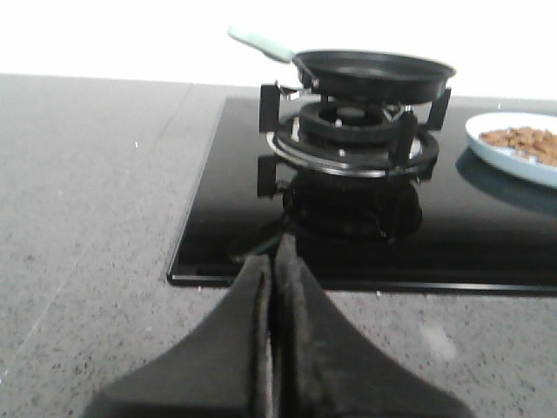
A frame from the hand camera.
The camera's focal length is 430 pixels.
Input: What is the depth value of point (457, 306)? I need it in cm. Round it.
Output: 25 cm, roughly.
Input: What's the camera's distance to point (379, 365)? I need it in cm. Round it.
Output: 7 cm from the camera.
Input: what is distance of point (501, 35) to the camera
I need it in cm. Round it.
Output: Roughly 69 cm.
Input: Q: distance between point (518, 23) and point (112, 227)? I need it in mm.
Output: Best guess: 691 mm.
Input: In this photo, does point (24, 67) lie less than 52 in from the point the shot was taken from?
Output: yes
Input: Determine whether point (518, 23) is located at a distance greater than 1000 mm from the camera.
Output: no
